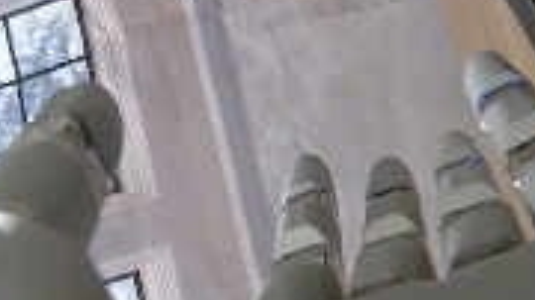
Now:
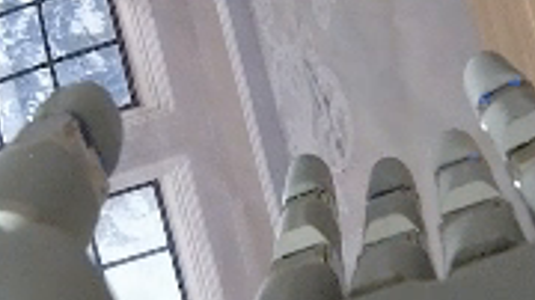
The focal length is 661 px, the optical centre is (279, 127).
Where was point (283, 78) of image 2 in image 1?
[273, 163]
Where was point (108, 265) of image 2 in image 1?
out of view
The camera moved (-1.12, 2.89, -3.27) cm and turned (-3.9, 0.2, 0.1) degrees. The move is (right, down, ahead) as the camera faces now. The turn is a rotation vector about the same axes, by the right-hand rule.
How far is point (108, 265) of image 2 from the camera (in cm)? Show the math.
Same point in image 1: out of view, so can't triangulate
Depth by eye ≈ 58.7 cm
